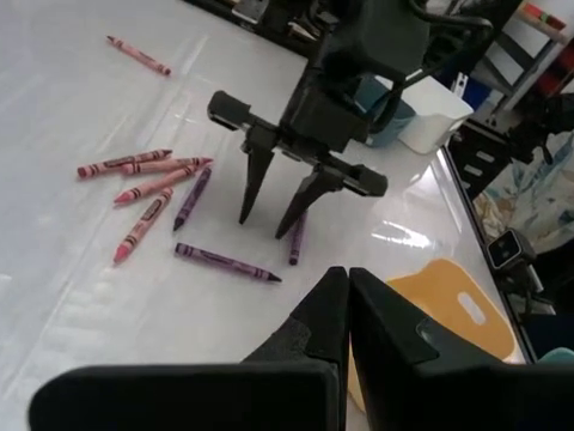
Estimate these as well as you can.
(1) The point at column 305, row 351 and the point at column 413, row 182: which of them is farther from the lens?
Solution: the point at column 413, row 182
(2) What's the z-distance of the point at column 123, row 228 from the camera?
Solution: 31.4 centimeters
(3) So how far away from us is the point at column 65, row 226 in this picture?
Solution: 29.1 centimeters
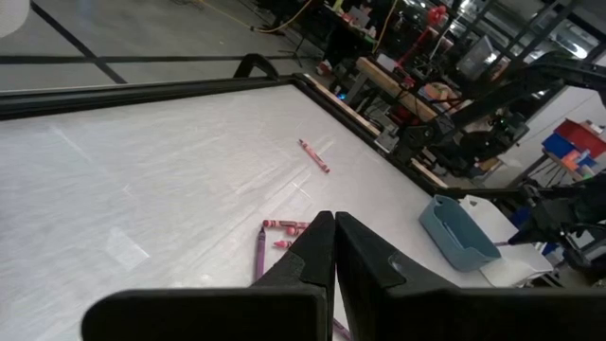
(4) The point at column 334, row 28 and the point at column 140, row 278: which of them is farther from the lens?
Solution: the point at column 334, row 28
(5) What's the z-distance of the point at column 223, row 207 from the camera?
Solution: 37.0 centimeters
(6) So how far away from us is the point at column 104, row 285 in this picture?
Solution: 23.6 centimeters
